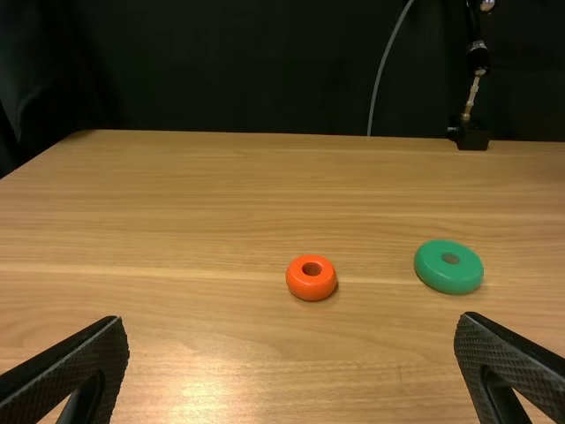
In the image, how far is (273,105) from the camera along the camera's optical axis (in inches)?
26.55

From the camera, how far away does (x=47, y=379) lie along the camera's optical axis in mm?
60

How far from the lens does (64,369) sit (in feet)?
0.206

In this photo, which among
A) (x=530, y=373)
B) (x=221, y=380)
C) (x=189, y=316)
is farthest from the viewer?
(x=189, y=316)

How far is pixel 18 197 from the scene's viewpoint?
42.3cm

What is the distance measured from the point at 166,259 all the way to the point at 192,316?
0.079 metres

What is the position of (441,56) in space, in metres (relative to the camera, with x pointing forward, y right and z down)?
(0.610, 0.279, -0.275)

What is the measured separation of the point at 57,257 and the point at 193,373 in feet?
0.646

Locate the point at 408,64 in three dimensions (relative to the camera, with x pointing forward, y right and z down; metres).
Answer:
(0.623, 0.223, -0.265)

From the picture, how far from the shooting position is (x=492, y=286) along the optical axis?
1.004ft

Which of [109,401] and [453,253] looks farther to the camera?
[453,253]

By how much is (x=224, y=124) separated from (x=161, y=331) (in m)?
0.513

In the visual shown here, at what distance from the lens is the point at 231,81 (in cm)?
65.4

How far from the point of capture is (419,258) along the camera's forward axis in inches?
12.36

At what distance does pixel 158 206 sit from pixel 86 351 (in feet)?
1.184

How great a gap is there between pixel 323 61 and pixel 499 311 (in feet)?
1.664

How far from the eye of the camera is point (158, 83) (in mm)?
664

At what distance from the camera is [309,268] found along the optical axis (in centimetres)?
30.2

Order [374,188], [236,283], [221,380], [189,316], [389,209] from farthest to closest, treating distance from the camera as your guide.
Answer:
[374,188], [389,209], [236,283], [189,316], [221,380]

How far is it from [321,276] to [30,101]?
1.908 ft

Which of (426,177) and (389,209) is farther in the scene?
(426,177)

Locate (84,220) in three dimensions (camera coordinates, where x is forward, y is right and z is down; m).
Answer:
(0.385, -0.226, 0.011)

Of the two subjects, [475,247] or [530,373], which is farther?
[475,247]
